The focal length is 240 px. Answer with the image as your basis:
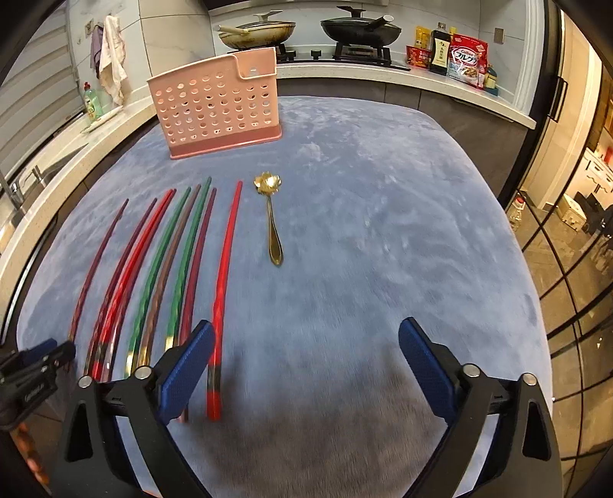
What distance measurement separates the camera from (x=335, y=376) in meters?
0.140

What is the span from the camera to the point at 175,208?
0.241 meters

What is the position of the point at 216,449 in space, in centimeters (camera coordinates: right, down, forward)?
(-6.0, 12.4, 10.7)

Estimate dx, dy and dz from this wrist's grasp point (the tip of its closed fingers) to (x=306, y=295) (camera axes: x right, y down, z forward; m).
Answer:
(-0.002, -0.008, 0.047)

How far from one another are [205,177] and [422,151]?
12.40 inches

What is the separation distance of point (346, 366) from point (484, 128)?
37.06 inches

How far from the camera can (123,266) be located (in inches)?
7.66

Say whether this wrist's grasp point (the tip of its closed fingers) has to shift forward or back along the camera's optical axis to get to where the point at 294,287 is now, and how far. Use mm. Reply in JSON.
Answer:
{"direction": "forward", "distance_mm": 51}

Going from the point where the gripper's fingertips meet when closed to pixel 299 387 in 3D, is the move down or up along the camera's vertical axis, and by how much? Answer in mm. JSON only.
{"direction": "down", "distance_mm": 47}

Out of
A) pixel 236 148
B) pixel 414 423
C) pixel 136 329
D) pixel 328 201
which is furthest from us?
pixel 236 148

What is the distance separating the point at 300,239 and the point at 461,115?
816 millimetres

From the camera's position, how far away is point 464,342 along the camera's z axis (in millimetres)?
146

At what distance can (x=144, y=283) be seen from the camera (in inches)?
7.21

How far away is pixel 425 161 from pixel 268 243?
9.85 inches

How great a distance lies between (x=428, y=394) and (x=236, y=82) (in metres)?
0.358

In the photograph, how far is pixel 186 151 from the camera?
1.012 ft

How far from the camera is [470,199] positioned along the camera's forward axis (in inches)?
9.55

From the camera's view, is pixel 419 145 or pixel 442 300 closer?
pixel 442 300

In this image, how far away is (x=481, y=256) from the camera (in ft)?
0.629

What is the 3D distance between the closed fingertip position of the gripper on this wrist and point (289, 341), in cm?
3.7

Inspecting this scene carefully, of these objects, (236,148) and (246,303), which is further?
(236,148)

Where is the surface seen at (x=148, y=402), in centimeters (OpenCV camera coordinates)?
(-4.7, 4.3, 4.8)

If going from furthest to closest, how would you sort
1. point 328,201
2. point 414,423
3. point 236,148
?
point 236,148 > point 328,201 > point 414,423

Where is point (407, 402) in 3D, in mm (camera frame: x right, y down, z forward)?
(65, 95, 125)

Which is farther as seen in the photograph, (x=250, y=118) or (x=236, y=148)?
(x=236, y=148)

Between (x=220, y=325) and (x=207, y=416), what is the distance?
0.068 m

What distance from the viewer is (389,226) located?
214 millimetres
